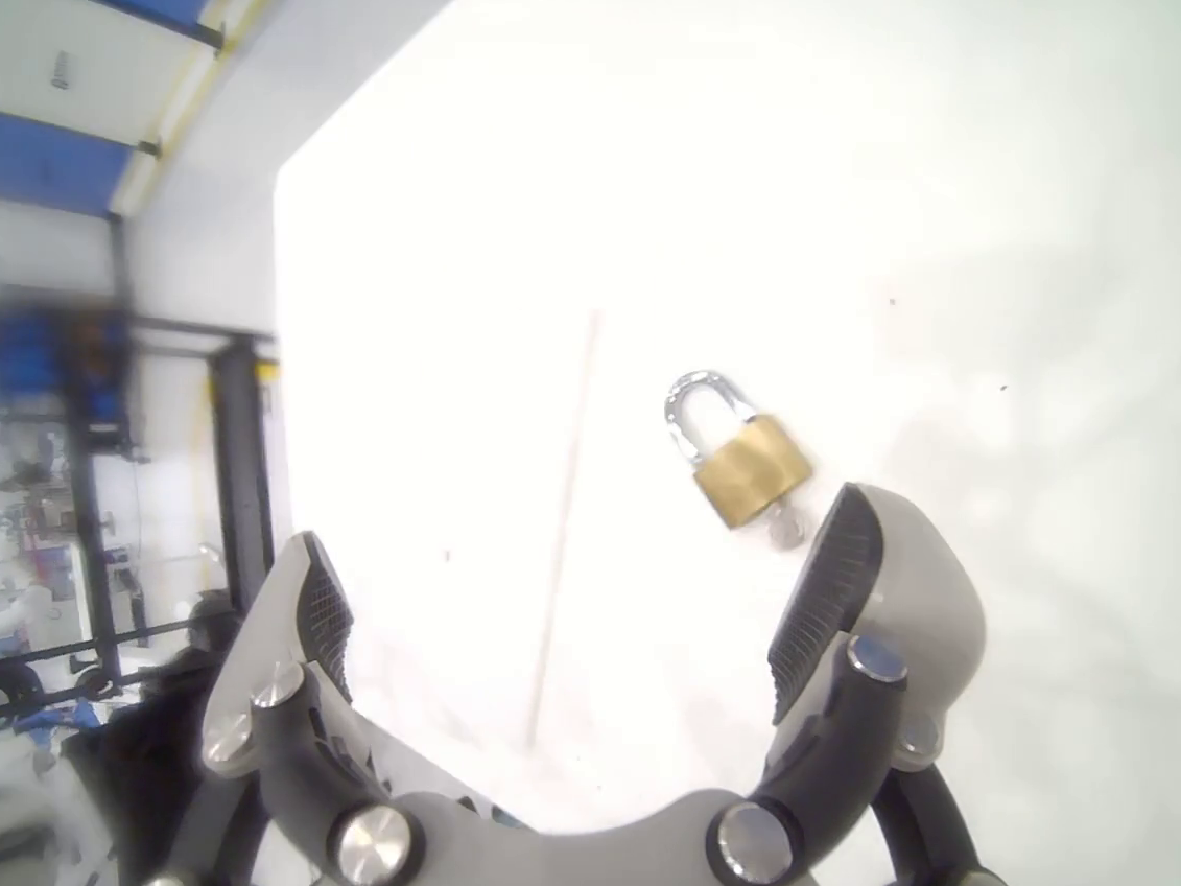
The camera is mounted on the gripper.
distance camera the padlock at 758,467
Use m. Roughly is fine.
Roughly 0.22 m from the viewpoint.
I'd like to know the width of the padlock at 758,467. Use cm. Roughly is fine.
Looks like 4 cm.
